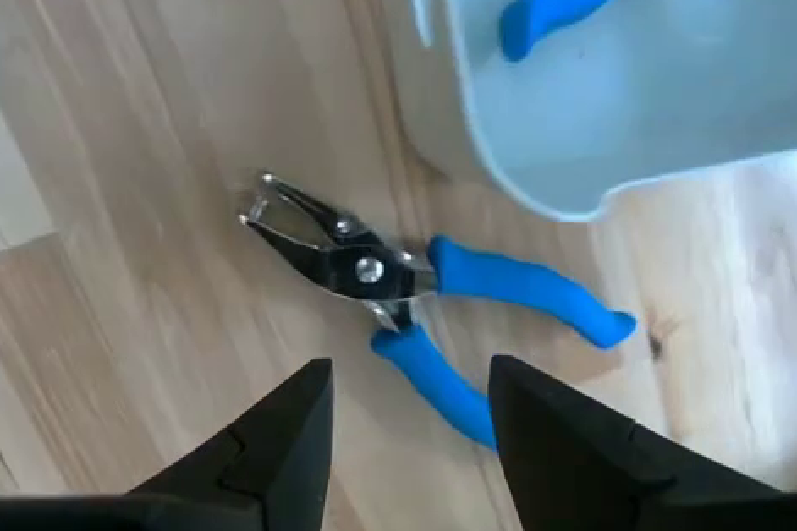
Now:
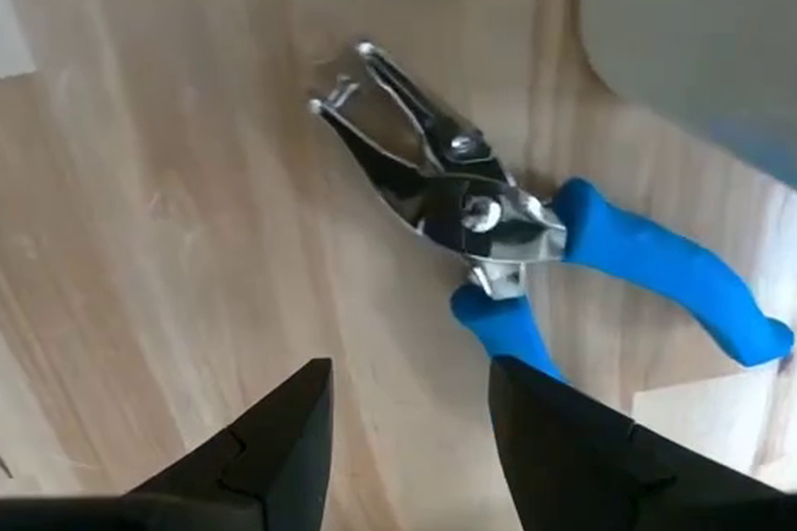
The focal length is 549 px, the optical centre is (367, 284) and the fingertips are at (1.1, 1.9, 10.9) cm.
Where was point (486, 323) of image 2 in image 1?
[398, 351]
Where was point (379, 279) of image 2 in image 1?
[316, 338]
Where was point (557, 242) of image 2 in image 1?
[428, 280]
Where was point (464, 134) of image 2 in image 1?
[343, 218]
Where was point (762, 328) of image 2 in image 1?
[608, 319]
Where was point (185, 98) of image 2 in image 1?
[157, 231]
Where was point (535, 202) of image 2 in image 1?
[407, 255]
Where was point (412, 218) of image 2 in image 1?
[325, 284]
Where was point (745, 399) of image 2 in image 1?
[638, 387]
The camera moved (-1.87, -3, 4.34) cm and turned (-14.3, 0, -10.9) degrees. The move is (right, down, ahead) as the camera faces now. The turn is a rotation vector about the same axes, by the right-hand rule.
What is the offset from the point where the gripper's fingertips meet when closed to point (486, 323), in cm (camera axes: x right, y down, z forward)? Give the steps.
In image 1: (398, 351)
Lens distortion: small
With the camera's turn undone = (398, 351) rotated by (14.3, 0, 10.9) degrees = (398, 219)
Shift in y = 219 - 323 = -104 px
Pixels from centre = 219 - 284 = -65 px
Depth = (focal length * move down - pixels from centre * move ahead) / shift = (549 * (-3) - (-65) * 4.34) / (-104) = (-1647 - (-282.1)) / (-104) = -1364.9 / (-104) = 13.1 cm
Right of the camera = (x - centre x) * depth / focal length = (486 - 367) * 13.1 / 549 = 2.8 cm
Down from the camera = (y - centre y) * depth / focal length = (323 - 284) * 13.1 / 549 = 0.9 cm
From the fingertips = (right, down, depth) - fingertips = (2.8, 0.9, 13.1) - (1.1, 1.9, 10.9) = (1.7, -1.0, 2.2) cm
Would closing now pinch that exact spot? no
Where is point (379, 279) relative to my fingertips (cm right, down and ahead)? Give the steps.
In image 1: (316, 338)
Lens distortion: small
With the camera's turn undone = (316, 338) rotated by (14.3, 0, 10.9) degrees = (319, 190)
Shift in y = 190 - 279 = -89 px
Pixels from centre = 190 - 284 = -94 px
Depth = (focal length * move down - pixels from centre * move ahead) / shift = (549 * (-3) - (-94) * 4.34) / (-89) = (-1647 - (-407.96)) / (-89) = -1239.04 / (-89) = 13.9 cm
Right of the camera = (x - centre x) * depth / focal length = (379 - 367) * 13.9 / 549 = 0.3 cm
Down from the camera = (y - centre y) * depth / focal length = (279 - 284) * 13.9 / 549 = -0.1 cm
From the fingertips = (right, down, depth) - fingertips = (0.3, -0.1, 13.9) - (1.1, 1.9, 10.9) = (-0.8, -2.0, 3.0) cm
Would closing now pinch that exact spot? no
